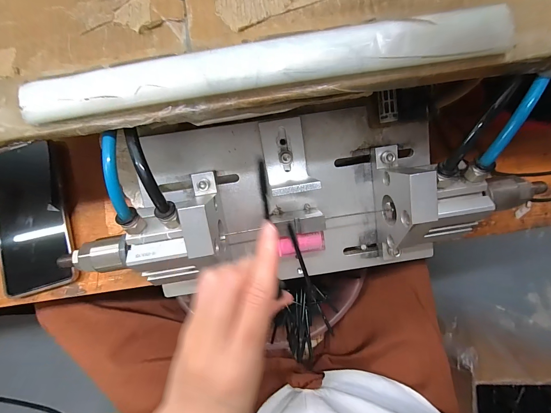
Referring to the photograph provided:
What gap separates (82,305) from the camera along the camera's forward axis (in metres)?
0.372

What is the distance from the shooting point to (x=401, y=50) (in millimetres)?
152

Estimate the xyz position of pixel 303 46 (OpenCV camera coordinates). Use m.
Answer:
(0.016, -0.092, 0.151)

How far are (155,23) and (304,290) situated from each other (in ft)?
1.343

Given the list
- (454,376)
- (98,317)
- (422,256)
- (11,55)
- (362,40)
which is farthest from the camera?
(454,376)

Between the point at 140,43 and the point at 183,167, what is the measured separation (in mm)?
104

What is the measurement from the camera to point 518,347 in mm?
616

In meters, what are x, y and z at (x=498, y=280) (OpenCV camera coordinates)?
(0.817, 0.272, 1.001)

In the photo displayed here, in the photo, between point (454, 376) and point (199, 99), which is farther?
point (454, 376)

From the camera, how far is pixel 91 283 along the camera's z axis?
29.4 centimetres

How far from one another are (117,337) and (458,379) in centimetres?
61.2

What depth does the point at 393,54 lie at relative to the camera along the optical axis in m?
0.152

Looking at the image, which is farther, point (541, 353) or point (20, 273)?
point (541, 353)

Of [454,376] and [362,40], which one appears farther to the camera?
[454,376]

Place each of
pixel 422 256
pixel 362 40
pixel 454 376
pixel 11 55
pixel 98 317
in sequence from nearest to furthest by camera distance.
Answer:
1. pixel 362 40
2. pixel 11 55
3. pixel 422 256
4. pixel 98 317
5. pixel 454 376

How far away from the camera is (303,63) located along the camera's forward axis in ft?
0.497

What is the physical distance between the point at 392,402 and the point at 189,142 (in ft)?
1.314

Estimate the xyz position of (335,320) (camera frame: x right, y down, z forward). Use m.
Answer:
(0.100, 0.189, 0.451)

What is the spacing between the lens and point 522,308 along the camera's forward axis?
953 mm

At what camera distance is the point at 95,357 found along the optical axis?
0.355m

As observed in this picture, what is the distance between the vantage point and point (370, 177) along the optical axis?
258mm

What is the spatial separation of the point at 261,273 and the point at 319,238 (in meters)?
0.101

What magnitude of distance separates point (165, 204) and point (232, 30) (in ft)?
0.403
